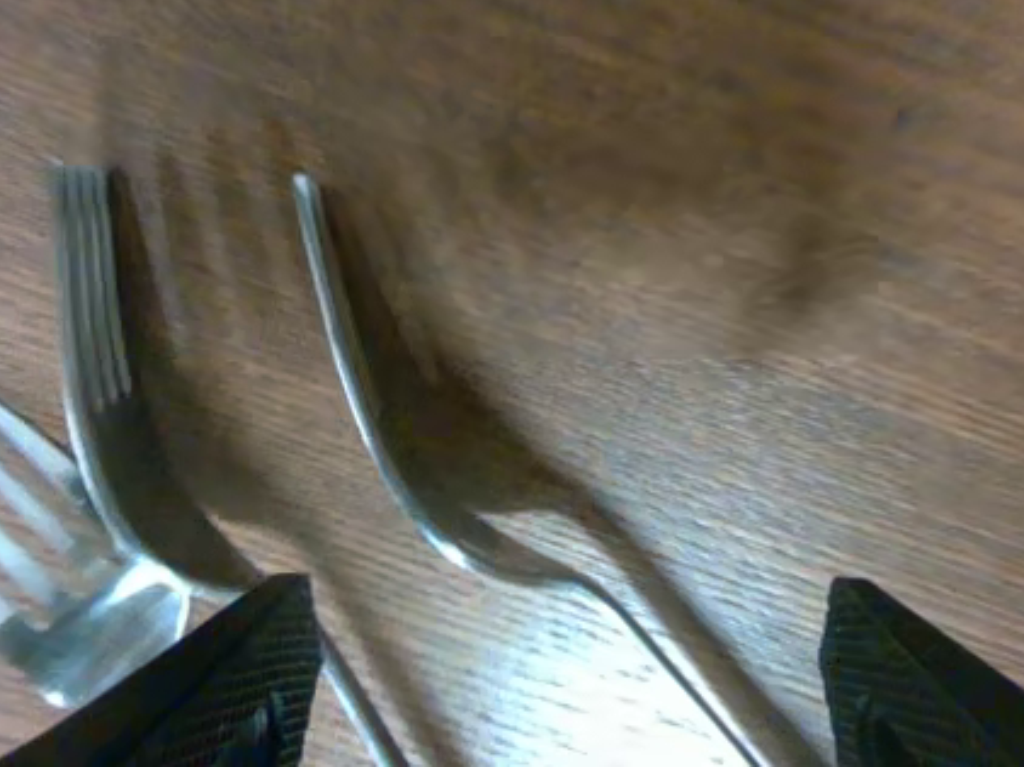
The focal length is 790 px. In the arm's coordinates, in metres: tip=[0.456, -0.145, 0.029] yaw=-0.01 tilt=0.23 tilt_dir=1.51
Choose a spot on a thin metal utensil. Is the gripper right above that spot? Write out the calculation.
Thin metal utensil: pixel (457, 535)
Spot straight below the gripper: (558, 497)
Error right in the image ≈ -0.016 m
Error up in the image ≈ -0.007 m
Image right, in the arm's axes = (cos(yaw), sin(yaw)) = (cos(-0.01), sin(-0.01)) = (1.000, -0.010)
Image up, in the arm's axes = (-sin(yaw), cos(yaw)) = (0.010, 1.000)
Move = error right × image right + error up × image up = -0.016 × (1.000, -0.010) + (-0.007) × (0.010, 1.000) = (-0.016, -0.007) m
Target = tip + move = (0.456, -0.145) + (-0.016, -0.007) = (0.440, -0.152) m
Length of the move = √((-0.016)² + (-0.007)²) = 0.017 m
Lined up (within 0.02 m)? 0.017 < 0.02, so yes
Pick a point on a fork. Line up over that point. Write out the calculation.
Fork: pixel (127, 484)
Spot straight below the gripper: (558, 497)
Error right in the image ≈ -0.071 m
Error up in the image ≈ 0.001 m
Image right, in the arm's axes = (cos(yaw), sin(yaw)) = (cos(-0.01), sin(-0.01)) = (1.000, -0.010)
Image up, in the arm's axes = (-sin(yaw), cos(yaw)) = (0.010, 1.000)
Move = error right × image right + error up × image up = -0.071 × (1.000, -0.010) + 0.001 × (0.010, 1.000) = (-0.071, 0.002) m
Target = tip + move = (0.456, -0.145) + (-0.071, 0.002) = (0.385, -0.143) m
Length of the move = √((-0.071)² + 0.002²) = 0.071 m
Lined up to begin with (within 0.02 m)? 0.071 ≥ 0.02, so no
